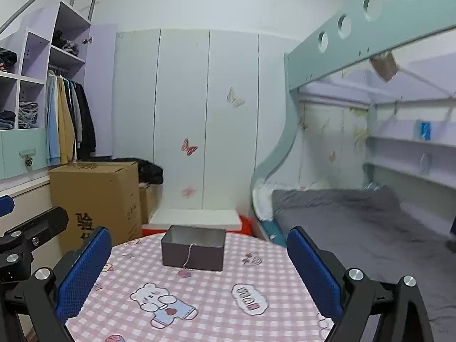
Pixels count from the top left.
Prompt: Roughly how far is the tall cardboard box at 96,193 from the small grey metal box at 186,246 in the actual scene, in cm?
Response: 71.7 cm

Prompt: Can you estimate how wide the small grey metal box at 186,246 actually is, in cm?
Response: 13.9 cm

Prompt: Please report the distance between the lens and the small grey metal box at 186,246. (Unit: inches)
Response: 18.2 in

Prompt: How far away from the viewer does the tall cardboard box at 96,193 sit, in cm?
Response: 100.3 cm

